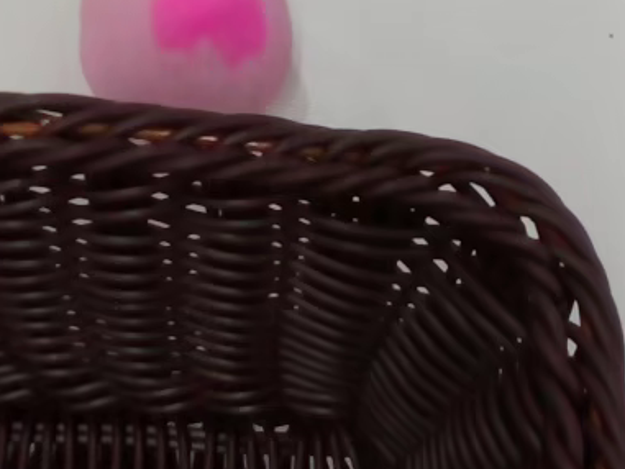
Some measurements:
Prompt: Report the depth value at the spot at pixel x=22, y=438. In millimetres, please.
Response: approx. 302 mm

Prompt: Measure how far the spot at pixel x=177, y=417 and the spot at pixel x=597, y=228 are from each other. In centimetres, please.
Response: approx. 16.0 cm

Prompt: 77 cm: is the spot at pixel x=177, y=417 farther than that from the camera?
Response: no

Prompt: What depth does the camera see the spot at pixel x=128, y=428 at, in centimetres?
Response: approx. 30.8 cm

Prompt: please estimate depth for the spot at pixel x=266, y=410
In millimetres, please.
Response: approx. 310 mm

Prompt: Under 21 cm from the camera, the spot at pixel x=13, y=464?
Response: no

